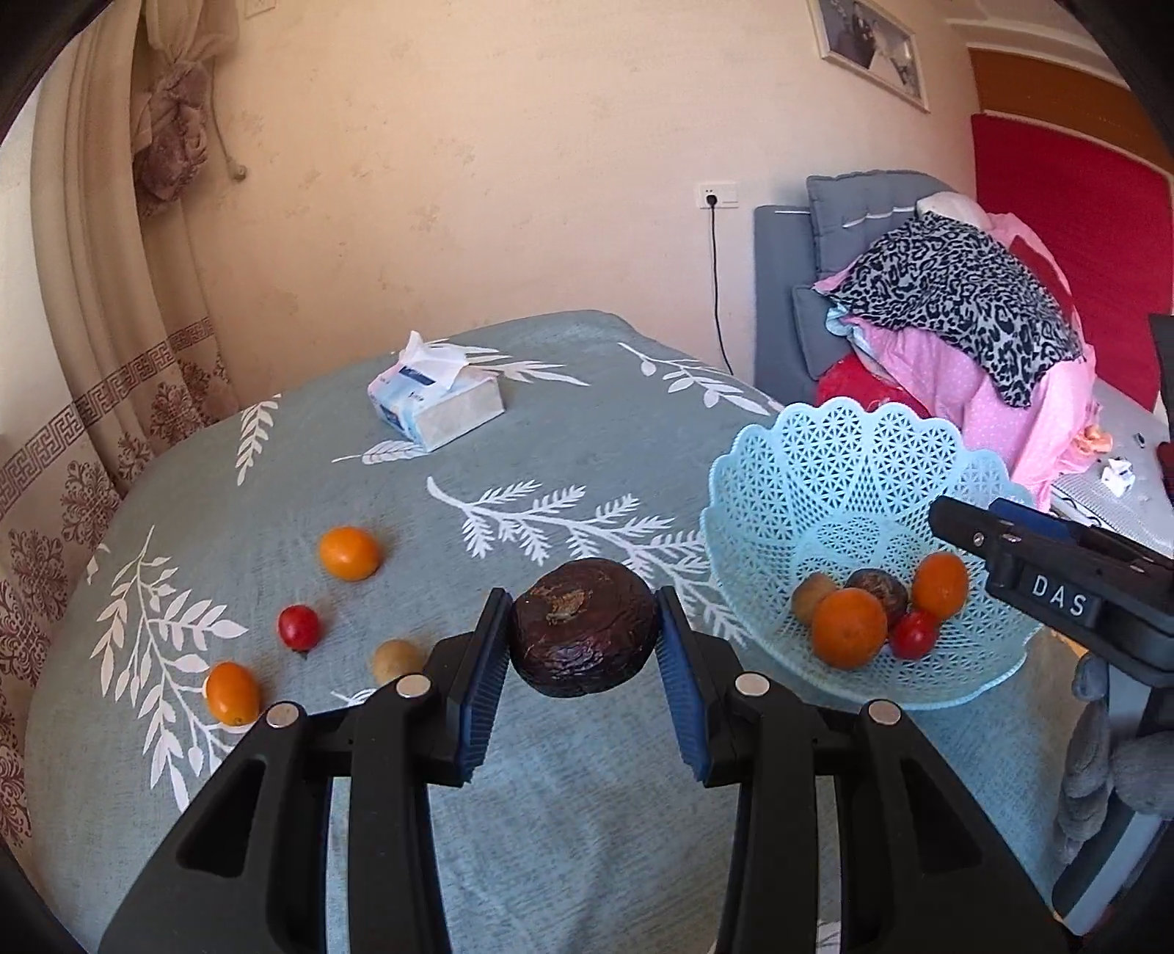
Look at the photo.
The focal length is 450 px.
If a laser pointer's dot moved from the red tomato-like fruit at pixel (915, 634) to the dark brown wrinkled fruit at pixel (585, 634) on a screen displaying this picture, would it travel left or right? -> left
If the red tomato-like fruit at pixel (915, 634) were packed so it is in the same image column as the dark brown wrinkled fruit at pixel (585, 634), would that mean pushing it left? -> yes
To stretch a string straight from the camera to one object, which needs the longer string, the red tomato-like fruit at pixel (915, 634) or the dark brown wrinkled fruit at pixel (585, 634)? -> the red tomato-like fruit
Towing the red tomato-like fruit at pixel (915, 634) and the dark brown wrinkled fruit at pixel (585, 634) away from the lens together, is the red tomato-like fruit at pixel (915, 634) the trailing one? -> no
